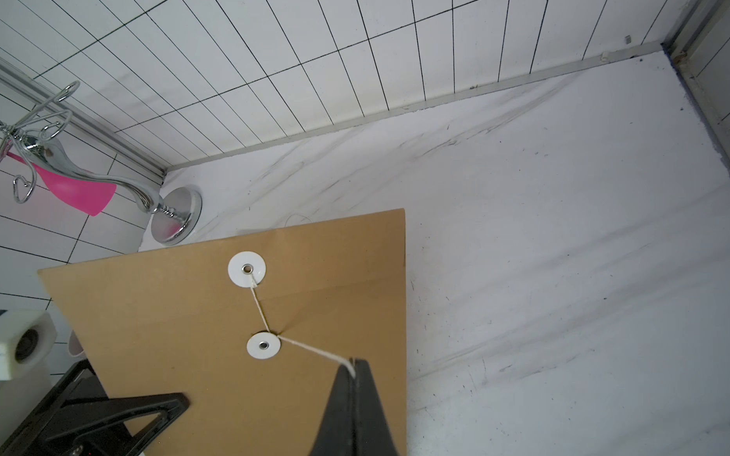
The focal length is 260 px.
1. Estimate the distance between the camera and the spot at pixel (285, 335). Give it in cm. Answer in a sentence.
Measured from the camera, the spot at pixel (285, 335) is 19.6cm away.
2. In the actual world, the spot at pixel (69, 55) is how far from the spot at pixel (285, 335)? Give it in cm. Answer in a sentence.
The segment joining the spot at pixel (69, 55) and the spot at pixel (285, 335) has a length of 72.5cm.
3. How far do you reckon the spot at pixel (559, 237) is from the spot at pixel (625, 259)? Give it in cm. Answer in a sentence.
Going straight from the spot at pixel (559, 237) to the spot at pixel (625, 259) covers 7.0cm.
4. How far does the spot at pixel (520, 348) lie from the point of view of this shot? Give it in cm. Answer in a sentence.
The z-distance from the camera to the spot at pixel (520, 348) is 34.1cm.
